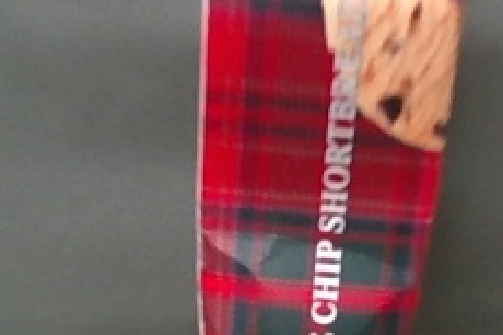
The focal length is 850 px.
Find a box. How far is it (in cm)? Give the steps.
Location: (316, 266)
Opposite edges: (197, 284), (420, 291)
Span in the image = √((420 - 197)² + (291 - 284)²) = 223 px
Physical span ≈ 4.4 cm
Depth = focal length · physical span / span in the image = 850 · 4.4 / 223 = 16.8 cm
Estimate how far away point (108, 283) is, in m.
0.26
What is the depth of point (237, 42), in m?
0.15
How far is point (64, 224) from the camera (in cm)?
25.4
